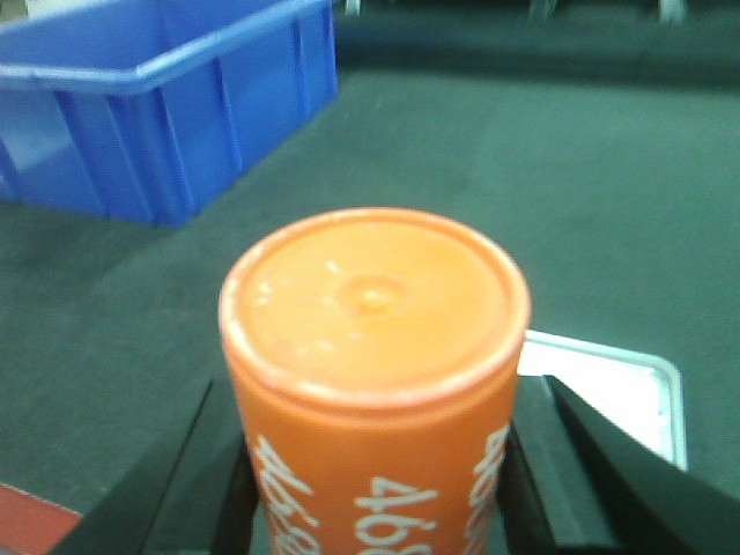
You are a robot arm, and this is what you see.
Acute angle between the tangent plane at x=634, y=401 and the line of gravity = 88°
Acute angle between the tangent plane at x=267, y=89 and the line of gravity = 2°
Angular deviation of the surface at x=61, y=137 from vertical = 3°
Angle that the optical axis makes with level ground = 37°
